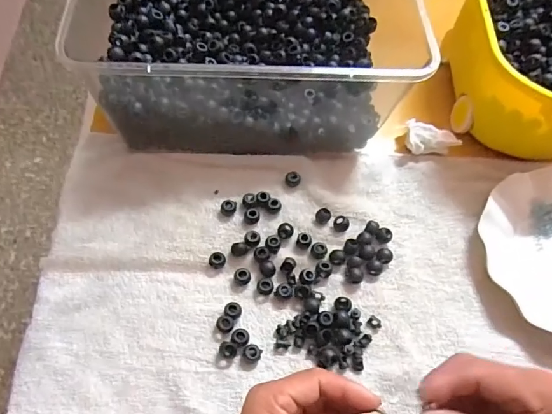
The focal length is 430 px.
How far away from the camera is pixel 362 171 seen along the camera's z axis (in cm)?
47.6

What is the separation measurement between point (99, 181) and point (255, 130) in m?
0.17

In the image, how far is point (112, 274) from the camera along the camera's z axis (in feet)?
1.28

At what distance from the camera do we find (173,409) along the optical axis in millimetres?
334

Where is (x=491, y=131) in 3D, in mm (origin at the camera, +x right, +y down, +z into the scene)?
(229, -79, 482)

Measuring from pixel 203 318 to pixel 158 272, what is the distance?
2.45 inches

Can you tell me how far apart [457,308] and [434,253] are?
0.187 feet

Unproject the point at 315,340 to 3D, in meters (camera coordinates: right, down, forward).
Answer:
(0.034, 0.115, 0.367)

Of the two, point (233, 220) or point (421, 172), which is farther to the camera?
point (421, 172)

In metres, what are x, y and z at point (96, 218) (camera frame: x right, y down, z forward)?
(-0.178, 0.012, 0.416)

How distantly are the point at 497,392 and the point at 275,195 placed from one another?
0.26m

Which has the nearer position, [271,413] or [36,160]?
[271,413]

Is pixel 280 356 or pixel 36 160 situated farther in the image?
pixel 36 160

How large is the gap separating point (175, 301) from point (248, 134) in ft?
0.58

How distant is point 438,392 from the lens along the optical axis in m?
0.28

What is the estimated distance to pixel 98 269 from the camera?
39.0 centimetres

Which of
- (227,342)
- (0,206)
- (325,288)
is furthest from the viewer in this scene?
(0,206)

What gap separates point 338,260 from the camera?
16.33 inches

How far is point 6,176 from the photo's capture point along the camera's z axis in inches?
38.95

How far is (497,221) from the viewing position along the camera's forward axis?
0.44 meters

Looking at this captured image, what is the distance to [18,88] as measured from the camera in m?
1.17

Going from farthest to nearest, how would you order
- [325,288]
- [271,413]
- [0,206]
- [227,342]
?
[0,206] → [325,288] → [227,342] → [271,413]

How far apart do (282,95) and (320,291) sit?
0.20 meters
